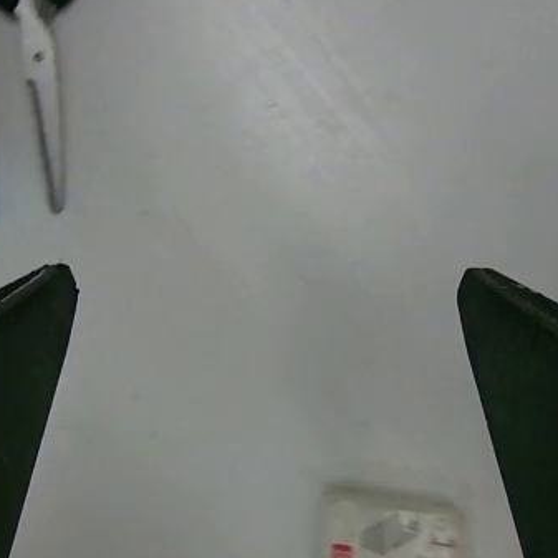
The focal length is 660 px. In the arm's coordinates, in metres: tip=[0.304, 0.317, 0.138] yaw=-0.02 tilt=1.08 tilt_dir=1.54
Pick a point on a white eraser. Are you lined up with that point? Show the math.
White eraser: at (393, 537)
Spot straight below the gripper: (260, 308)
Offset right in the image ~ 0.051 m
Offset up in the image ~ -0.087 m
Image right, in the arm's axes = (cos(yaw), sin(yaw)) = (cos(-0.02), sin(-0.02)) = (1.000, -0.020)
Image up, in the arm's axes = (-sin(yaw), cos(yaw)) = (0.020, 1.000)
Move = offset right * image right + offset up * image up = 0.051 * (1.000, -0.020) + (-0.087) * (0.020, 1.000) = (0.049, -0.088) m
Goal = tip + move = (0.304, 0.317) + (0.049, -0.088) = (0.353, 0.229) m
Length of the move = sqrt(0.049**2 + (-0.088)**2) = 0.101 m
Lined up (within 0.02 m)? 0.101 >= 0.02, so no
